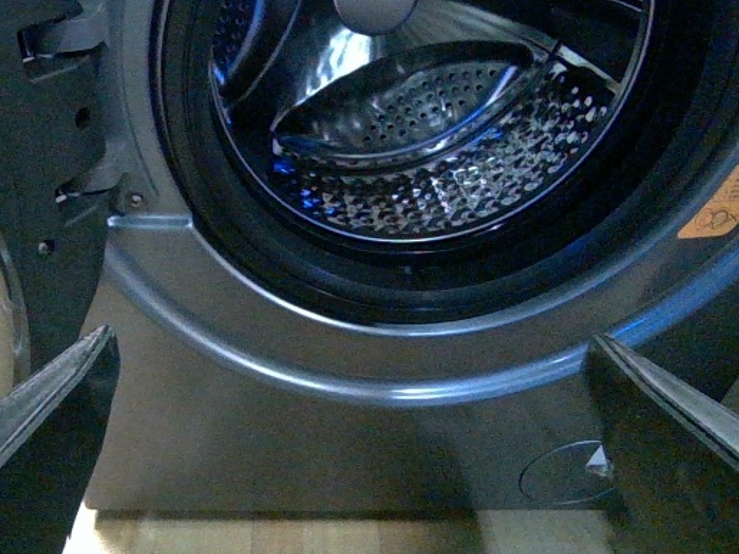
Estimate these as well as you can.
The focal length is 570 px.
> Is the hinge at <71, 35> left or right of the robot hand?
Easy: left.
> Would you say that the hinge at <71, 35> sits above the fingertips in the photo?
Yes.
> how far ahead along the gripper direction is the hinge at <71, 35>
Something like 24.3 centimeters.
